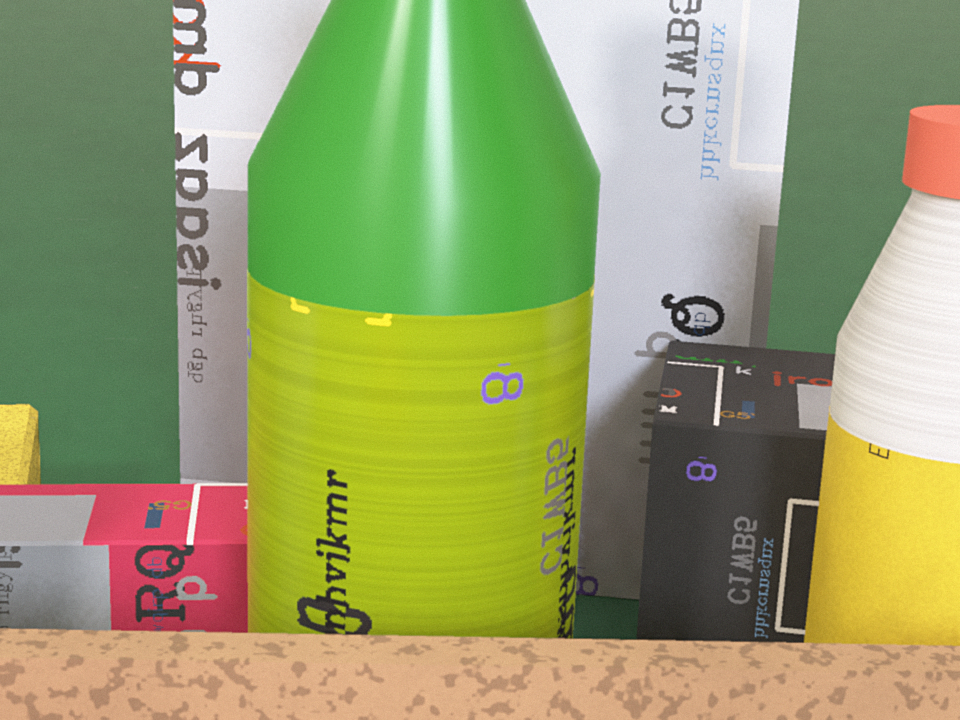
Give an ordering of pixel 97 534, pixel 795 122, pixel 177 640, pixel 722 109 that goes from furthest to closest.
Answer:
pixel 795 122
pixel 722 109
pixel 97 534
pixel 177 640

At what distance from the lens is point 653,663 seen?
0.816ft

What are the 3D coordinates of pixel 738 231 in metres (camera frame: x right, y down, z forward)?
(0.064, -0.032, 0.411)

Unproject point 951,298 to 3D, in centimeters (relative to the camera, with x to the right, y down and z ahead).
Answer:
(8.5, -1.1, 29.8)

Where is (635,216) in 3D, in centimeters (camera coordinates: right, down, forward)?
(3.9, -3.6, 41.3)

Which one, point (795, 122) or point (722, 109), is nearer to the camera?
point (722, 109)

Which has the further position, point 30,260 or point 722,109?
point 30,260

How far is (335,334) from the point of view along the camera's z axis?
28.2 cm

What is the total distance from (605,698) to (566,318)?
73 millimetres

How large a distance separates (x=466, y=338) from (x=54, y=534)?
0.127m

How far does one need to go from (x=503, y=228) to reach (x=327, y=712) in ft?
0.278

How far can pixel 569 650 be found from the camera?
0.252 meters

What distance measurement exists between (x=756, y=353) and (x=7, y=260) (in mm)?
460

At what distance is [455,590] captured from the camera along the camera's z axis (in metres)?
0.294

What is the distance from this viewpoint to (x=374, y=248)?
0.902ft

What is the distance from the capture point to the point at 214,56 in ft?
1.363

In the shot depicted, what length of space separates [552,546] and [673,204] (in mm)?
134

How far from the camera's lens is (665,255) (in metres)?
0.415

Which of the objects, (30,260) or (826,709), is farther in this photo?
(30,260)

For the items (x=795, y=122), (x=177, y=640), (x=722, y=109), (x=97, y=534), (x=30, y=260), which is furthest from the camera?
(x=795, y=122)

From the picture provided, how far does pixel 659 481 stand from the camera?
0.363 meters

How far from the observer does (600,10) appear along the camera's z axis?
0.400 metres

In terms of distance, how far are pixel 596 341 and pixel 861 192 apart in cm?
62.8
